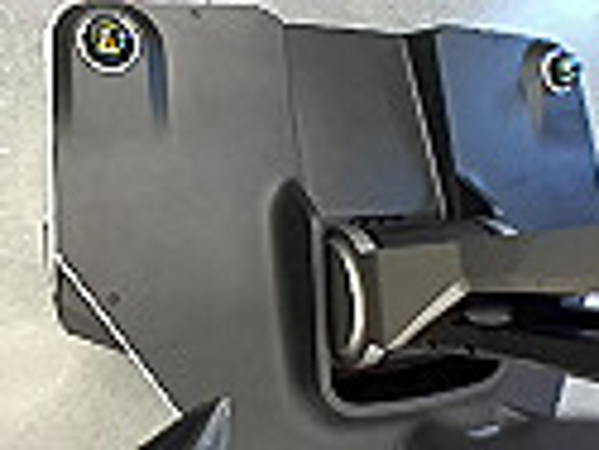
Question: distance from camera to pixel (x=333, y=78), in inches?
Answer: 20.5

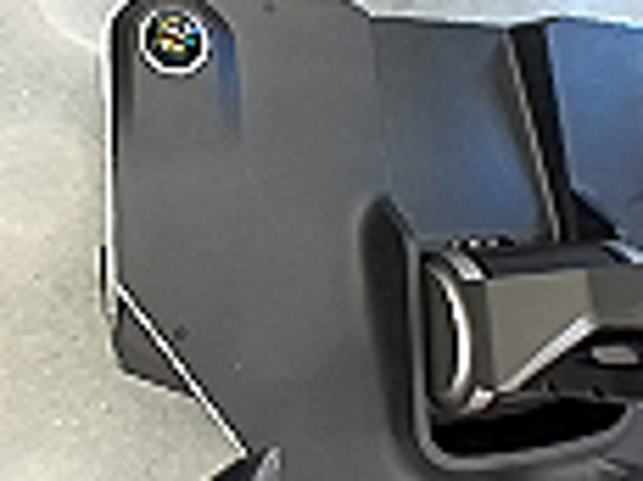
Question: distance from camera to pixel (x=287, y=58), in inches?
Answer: 17.3

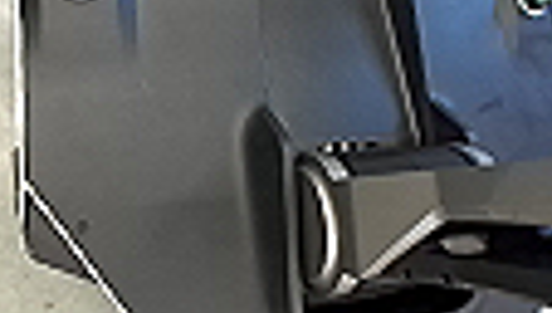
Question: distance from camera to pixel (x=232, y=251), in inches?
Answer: 15.7

